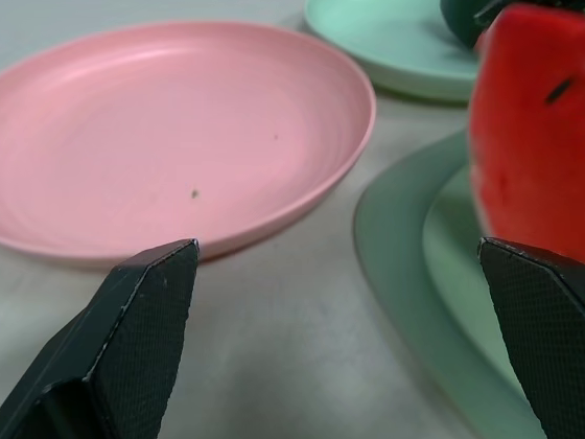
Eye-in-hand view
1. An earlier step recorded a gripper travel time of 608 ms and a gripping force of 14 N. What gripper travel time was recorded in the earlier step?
608 ms
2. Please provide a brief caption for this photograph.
Gripper above colourful plates and a red object
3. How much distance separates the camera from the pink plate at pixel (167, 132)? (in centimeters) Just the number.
22.0
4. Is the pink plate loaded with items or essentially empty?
The pink plate is essentially empty, apart from a tiny speck or two.
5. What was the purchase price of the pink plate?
The price of the pink plate cannot be determined from the photograph.
